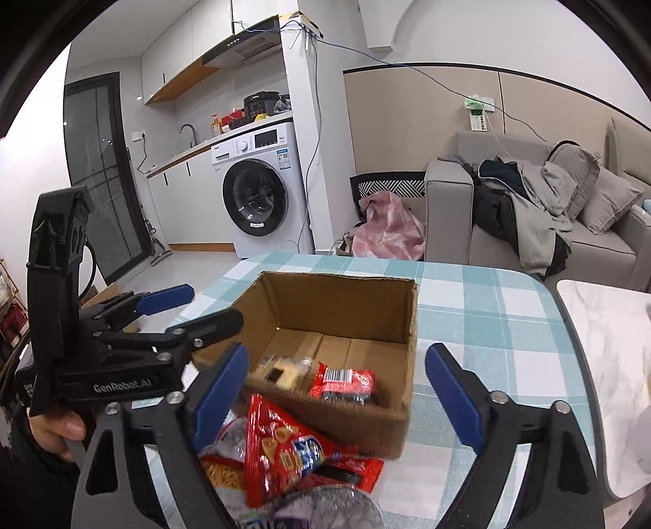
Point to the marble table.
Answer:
[610, 350]

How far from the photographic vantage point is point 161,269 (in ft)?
6.478

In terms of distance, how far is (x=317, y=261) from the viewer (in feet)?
1.873

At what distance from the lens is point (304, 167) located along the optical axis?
128.2 centimetres

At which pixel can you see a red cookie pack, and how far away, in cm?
(343, 383), 22.0 cm

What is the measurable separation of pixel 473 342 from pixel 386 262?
0.276 m

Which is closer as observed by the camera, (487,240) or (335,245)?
(487,240)

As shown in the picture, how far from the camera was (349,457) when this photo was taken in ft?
0.585

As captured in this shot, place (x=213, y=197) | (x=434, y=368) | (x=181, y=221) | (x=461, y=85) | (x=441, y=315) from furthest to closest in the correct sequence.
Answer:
(x=181, y=221) → (x=213, y=197) → (x=461, y=85) → (x=441, y=315) → (x=434, y=368)

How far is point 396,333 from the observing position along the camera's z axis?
0.296 m

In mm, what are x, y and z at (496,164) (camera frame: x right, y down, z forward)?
(850, -624, 1022)

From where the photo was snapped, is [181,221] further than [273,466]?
Yes

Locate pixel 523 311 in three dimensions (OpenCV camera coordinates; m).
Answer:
(0.304, 0.048, 0.322)

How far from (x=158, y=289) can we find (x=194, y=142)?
61.79 inches

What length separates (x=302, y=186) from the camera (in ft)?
4.445

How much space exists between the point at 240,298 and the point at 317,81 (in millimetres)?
1371

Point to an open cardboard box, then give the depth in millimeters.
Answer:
[337,277], 281 millimeters

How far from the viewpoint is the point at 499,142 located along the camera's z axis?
3.642ft

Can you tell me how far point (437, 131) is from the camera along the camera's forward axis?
52.69 inches

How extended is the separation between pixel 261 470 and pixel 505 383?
0.897 feet

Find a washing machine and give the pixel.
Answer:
(260, 194)
